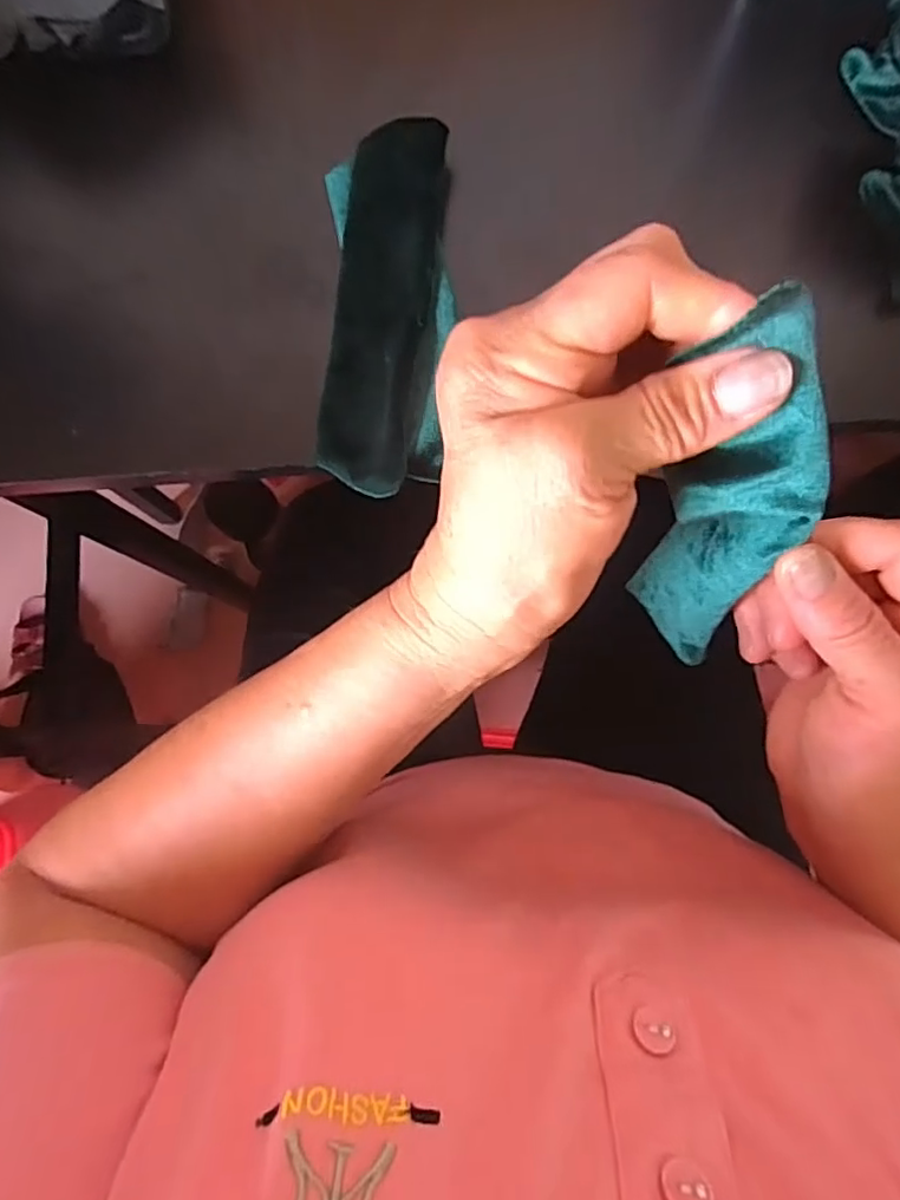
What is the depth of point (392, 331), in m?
0.30
